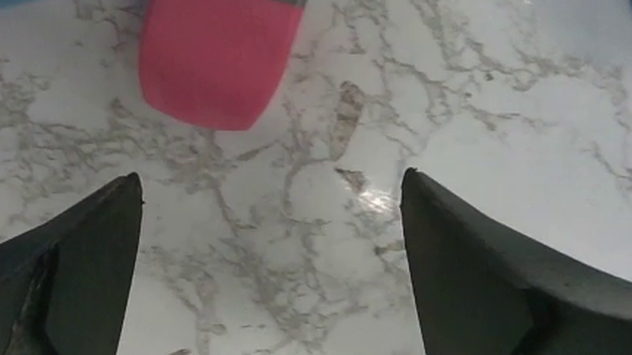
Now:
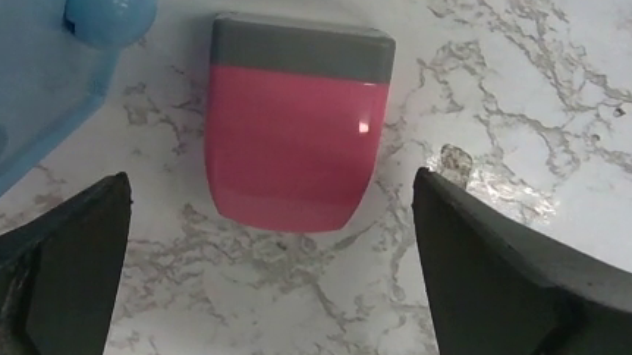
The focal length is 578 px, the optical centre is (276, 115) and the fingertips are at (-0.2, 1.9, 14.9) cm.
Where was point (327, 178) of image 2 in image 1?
[240, 83]
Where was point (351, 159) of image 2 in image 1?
[263, 69]
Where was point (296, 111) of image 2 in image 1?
[224, 18]
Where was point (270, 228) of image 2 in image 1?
[184, 120]
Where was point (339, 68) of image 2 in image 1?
out of view
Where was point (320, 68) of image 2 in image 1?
out of view
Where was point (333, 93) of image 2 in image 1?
[257, 7]
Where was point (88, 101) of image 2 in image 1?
out of view
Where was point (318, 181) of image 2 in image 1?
[233, 82]
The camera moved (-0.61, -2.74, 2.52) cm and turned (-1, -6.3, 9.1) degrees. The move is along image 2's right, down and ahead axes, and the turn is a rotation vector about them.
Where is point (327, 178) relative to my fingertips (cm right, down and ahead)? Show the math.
Match in image 1: (240, 83)
Lens distortion: small
Without the rotation = (240, 83) rotated by (1, 6.3, -9.1) degrees = (298, 74)
Disparity in y = 74 - 178 = -104 px
Pixels from centre = 74 - 115 = -41 px
Depth = (focal length × move down - pixels from centre × move ahead) / disparity = (578 × (-2.74) - (-41) × 2.52) / (-104) = (-1583.72 - (-103.32)) / (-104) = -1480.4 / (-104) = 14.2 cm
Right of the camera = (x - centre x) × depth / focal length = (327 - 276) × 14.2 / 578 = 1.3 cm
Down from the camera = (y - centre y) × depth / focal length = (178 - 115) × 14.2 / 578 = 1.5 cm
From the fingertips = (right, down, depth) - fingertips = (1.3, 1.5, 14.2) - (-0.2, 1.9, 14.9) = (1.5, -0.4, -0.7) cm
Between the fingers? yes
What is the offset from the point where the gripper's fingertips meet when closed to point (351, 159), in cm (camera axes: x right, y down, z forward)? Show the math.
Match in image 1: (263, 69)
Lens distortion: small
Without the rotation = (263, 69) rotated by (1, 6.3, -9.1) degrees = (318, 56)
Disparity in y = 56 - 159 = -103 px
Pixels from centre = 56 - 115 = -59 px
Depth = (focal length × move down - pixels from centre × move ahead) / disparity = (578 × (-2.74) - (-59) × 2.52) / (-103) = (-1583.72 - (-148.68)) / (-103) = -1435.04 / (-103) = 13.9 cm
Right of the camera = (x - centre x) × depth / focal length = (351 - 276) × 13.9 / 578 = 1.8 cm
Down from the camera = (y - centre y) × depth / focal length = (159 - 115) × 13.9 / 578 = 1.1 cm
From the fingertips = (right, down, depth) - fingertips = (1.8, 1.1, 13.9) - (-0.2, 1.9, 14.9) = (2.0, -0.8, -1.0) cm
Between the fingers? maybe
